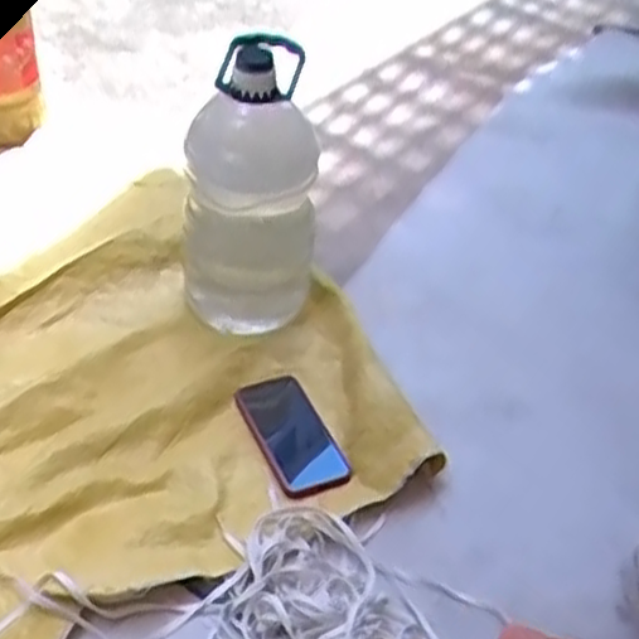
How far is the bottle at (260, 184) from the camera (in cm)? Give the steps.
Edge pixels: (250, 33), (250, 333)
True size ~ 37.9 cm
Size in the image = 333 - 33 = 300 px
Focal length ~ 900 px
Depth = focal length * true size / size in the image = 900 * 37.9 / 300 = 113.7 cm
